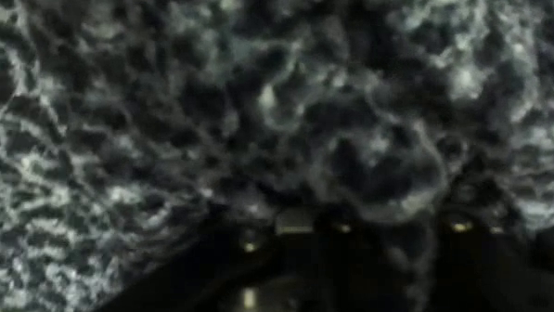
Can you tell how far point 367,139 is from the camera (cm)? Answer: 11.2
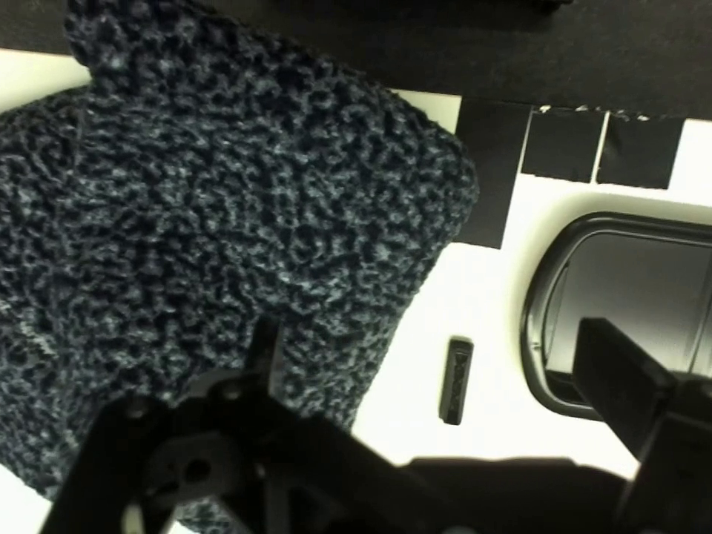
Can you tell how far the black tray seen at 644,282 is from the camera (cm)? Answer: 39.0
